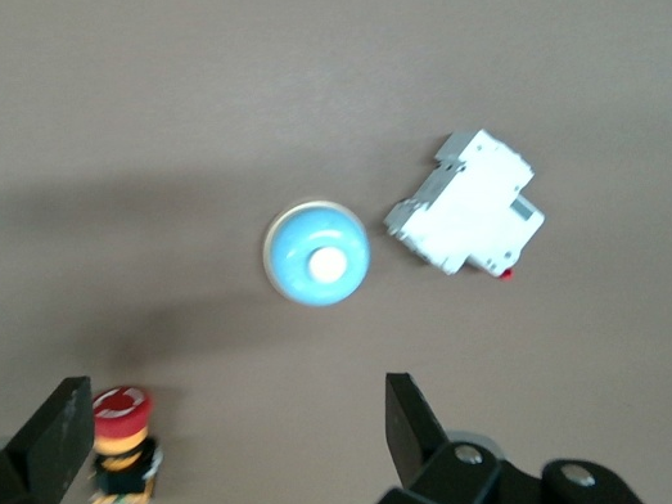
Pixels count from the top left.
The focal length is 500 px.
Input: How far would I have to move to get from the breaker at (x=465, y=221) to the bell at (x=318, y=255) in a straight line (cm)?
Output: 8.9
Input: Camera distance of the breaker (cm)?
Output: 28.6
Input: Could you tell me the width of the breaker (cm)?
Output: 6.9
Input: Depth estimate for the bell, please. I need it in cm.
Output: 27.4
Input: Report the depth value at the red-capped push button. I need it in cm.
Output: 28.3
